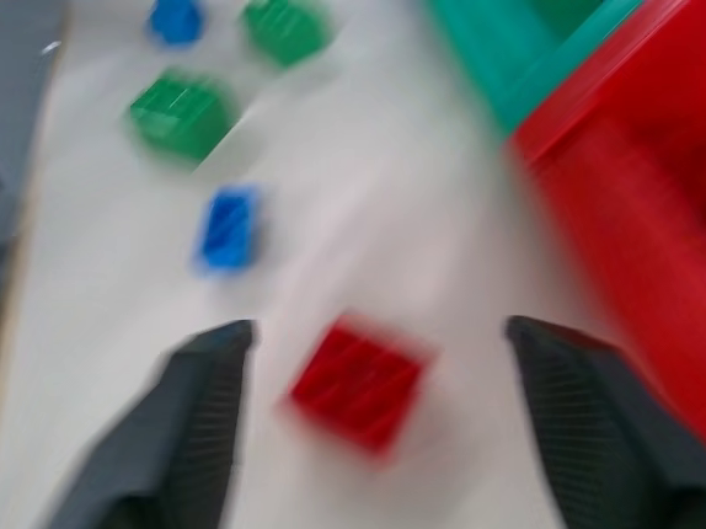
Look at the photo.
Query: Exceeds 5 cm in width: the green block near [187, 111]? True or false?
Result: false
